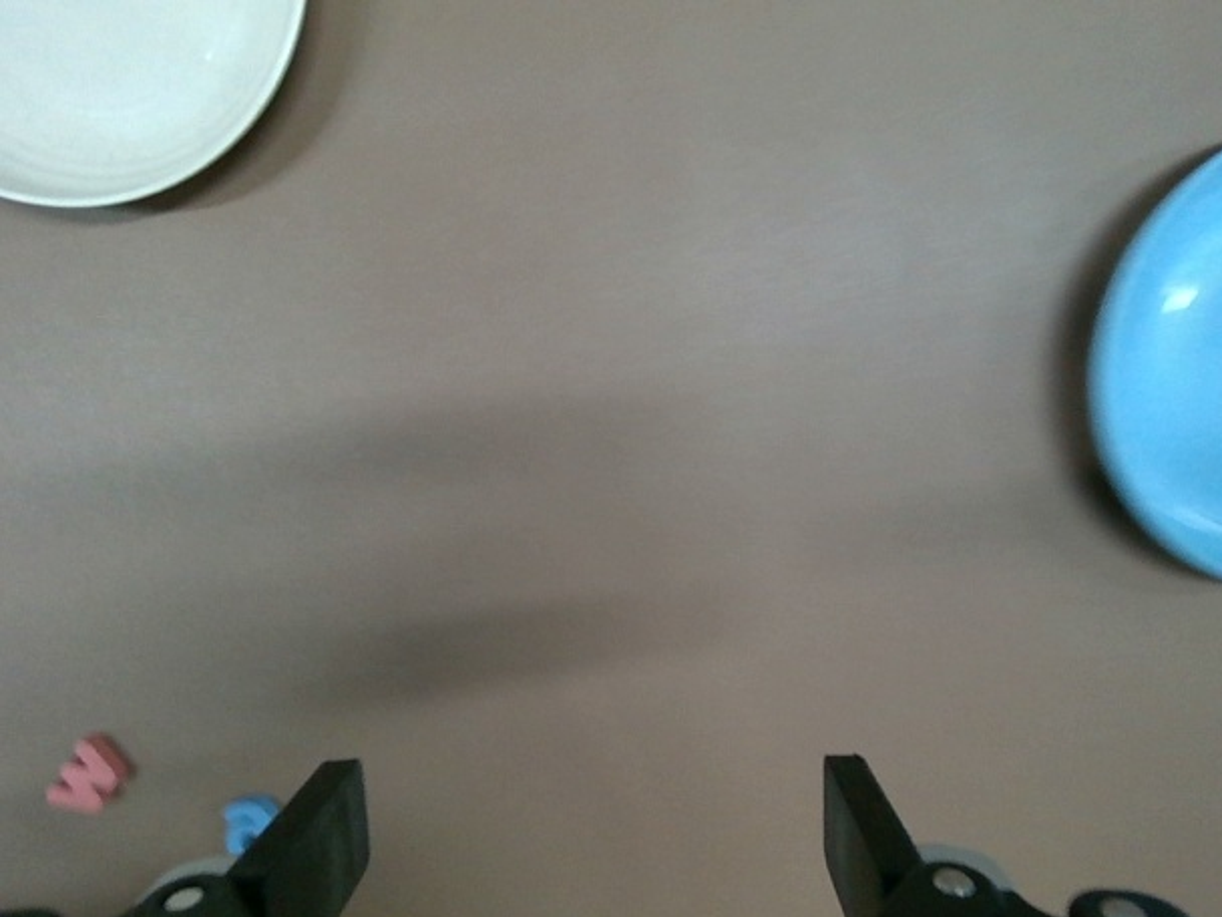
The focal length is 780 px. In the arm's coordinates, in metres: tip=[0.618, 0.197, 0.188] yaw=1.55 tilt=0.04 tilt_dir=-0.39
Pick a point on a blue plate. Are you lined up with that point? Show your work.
Blue plate: at (1190, 336)
Going straight down, the gripper lands at: (626, 553)
Offset right in the image ≈ 0.242 m
Offset up in the image ≈ 0.094 m
Image right, in the arm's axes = (cos(yaw), sin(yaw)) = (cos(1.55), sin(1.55)) = (0.021, 1.000)
Image up, in the arm's axes = (-sin(yaw), cos(yaw)) = (-1.000, 0.021)
Move = offset right × image right + offset up × image up = 0.242 × (0.021, 1.000) + 0.094 × (-1.000, 0.021) = (-0.089, 0.244) m
New position = tip + move = (0.618, 0.197) + (-0.089, 0.244) = (0.529, 0.441) m
Length of the move = √((-0.089)² + 0.244²) = 0.260 m
Lined up (within 0.02 m)? 0.260 ≥ 0.02, so no
